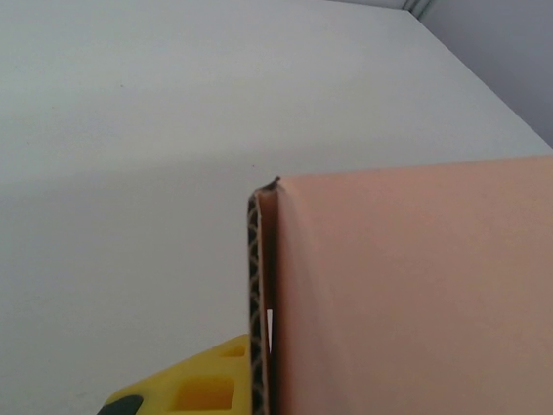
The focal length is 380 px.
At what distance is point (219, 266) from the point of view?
8.71 inches

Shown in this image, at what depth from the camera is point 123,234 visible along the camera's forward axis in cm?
20.6

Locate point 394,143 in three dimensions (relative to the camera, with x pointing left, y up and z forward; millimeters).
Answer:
(-121, 66, 399)

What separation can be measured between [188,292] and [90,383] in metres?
0.063

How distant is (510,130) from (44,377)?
63.5cm

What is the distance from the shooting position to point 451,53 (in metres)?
0.681

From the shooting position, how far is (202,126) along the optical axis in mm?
287

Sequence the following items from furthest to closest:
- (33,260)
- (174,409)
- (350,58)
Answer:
1. (350,58)
2. (33,260)
3. (174,409)

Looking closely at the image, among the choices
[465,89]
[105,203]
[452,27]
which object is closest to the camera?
[105,203]

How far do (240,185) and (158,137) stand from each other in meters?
0.065

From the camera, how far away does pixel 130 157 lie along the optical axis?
9.42 inches

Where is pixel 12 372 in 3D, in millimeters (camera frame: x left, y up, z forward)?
(107, -67, 148)

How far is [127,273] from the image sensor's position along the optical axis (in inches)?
7.63

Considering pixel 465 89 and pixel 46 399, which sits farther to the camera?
pixel 465 89

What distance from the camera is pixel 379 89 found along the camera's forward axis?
463 mm

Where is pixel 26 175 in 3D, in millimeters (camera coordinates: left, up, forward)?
(135, 17, 200)

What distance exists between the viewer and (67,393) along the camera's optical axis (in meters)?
0.152

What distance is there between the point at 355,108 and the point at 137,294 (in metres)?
0.305

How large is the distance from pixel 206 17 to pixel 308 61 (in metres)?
0.117

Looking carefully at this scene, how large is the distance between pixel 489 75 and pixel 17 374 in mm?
751

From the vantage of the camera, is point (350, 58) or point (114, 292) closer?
point (114, 292)

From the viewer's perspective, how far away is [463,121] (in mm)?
514

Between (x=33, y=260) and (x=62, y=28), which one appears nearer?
(x=33, y=260)
